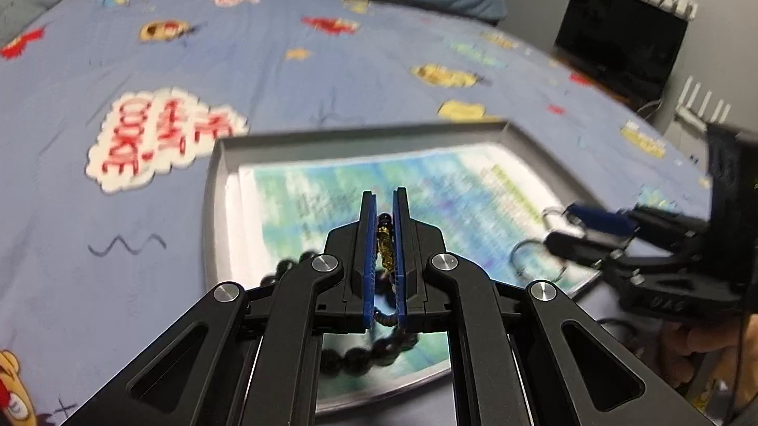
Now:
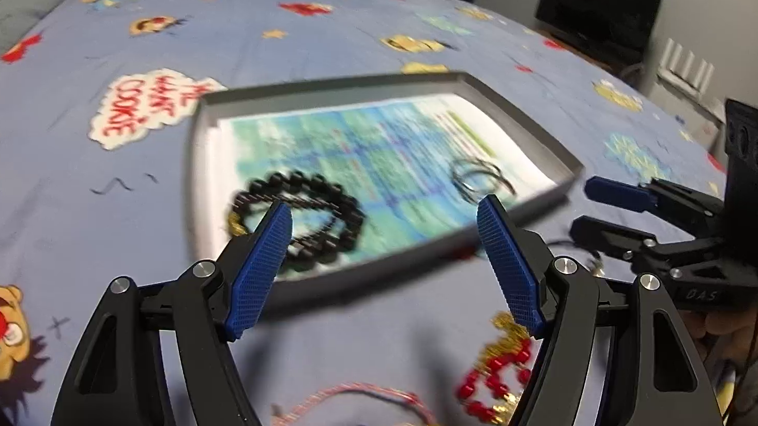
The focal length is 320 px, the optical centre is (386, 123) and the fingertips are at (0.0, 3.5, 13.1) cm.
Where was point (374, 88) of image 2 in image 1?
[416, 137]
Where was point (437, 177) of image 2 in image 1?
[486, 248]
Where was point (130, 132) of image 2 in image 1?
[133, 172]
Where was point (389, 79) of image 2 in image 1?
[432, 128]
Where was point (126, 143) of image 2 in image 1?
[129, 187]
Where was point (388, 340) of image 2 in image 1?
out of view
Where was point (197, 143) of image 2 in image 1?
[215, 199]
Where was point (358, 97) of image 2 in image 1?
[399, 147]
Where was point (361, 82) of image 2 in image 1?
[403, 132]
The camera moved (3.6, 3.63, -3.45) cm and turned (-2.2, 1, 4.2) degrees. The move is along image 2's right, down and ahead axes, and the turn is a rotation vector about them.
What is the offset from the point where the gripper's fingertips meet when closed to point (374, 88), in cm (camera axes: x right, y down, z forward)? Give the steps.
In image 1: (416, 137)
Lens distortion: small
Corrected for the turn = (416, 137) rotated by (2.2, -1, -4.2) degrees = (411, 123)
Shift in x = 411 - 374 = 37 px
Pixels from centre = 411 - 386 = 25 px
Depth = (focal length · move right - pixels from centre · move ahead) / shift = (320 · 3.6 - 25 · (-3.45)) / 37 = (1152 - (-86.25)) / 37 = 1238.25 / 37 = 33.5 cm
Right of the camera = (x - centre x) · depth / focal length = (374 - 386) · 33.5 / 320 = -1.3 cm
Down from the camera = (y - centre y) · depth / focal length = (88 - 123) · 33.5 / 320 = -3.7 cm
From the fingertips = (right, down, depth) - fingertips = (-1.3, -3.7, 33.5) - (0.0, 3.5, 13.1) = (-1.3, -7.2, 20.4) cm
Between the fingers? no
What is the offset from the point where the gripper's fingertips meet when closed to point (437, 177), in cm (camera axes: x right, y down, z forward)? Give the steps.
In image 1: (486, 248)
Lens distortion: too large to triangulate
Depth by eye ≈ 25.7 cm
Right of the camera = (x - centre x) · depth / focal length = (437 - 386) · 25.7 / 320 = 4.1 cm
Down from the camera = (y - centre y) · depth / focal length = (177 - 123) · 25.7 / 320 = 4.3 cm
From the fingertips = (right, down, depth) - fingertips = (4.1, 4.3, 25.7) - (0.0, 3.5, 13.1) = (4.1, 0.8, 12.6) cm
Between the fingers? no
